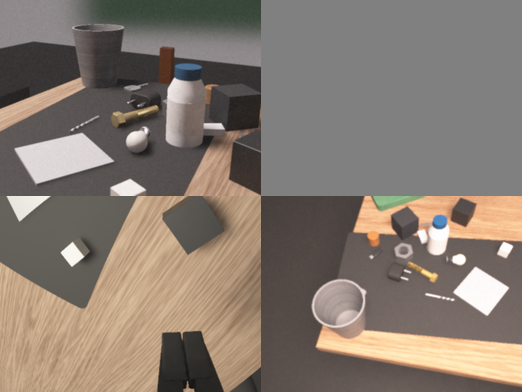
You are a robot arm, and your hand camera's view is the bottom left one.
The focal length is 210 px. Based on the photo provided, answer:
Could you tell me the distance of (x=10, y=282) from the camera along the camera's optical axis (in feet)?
0.950

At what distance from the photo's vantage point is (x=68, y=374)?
376mm

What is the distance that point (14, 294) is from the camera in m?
0.300

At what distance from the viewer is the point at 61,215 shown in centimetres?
22.7

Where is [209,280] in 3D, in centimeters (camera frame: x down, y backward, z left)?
(-1.6, -24.0, -9.7)

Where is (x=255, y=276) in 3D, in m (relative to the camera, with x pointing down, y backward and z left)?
(-0.019, -0.228, -0.158)

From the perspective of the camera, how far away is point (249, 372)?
0.318 meters

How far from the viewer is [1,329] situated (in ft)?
1.148

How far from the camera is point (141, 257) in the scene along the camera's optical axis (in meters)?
0.239

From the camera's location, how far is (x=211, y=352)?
299mm

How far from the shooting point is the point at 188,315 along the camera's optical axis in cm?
26.9
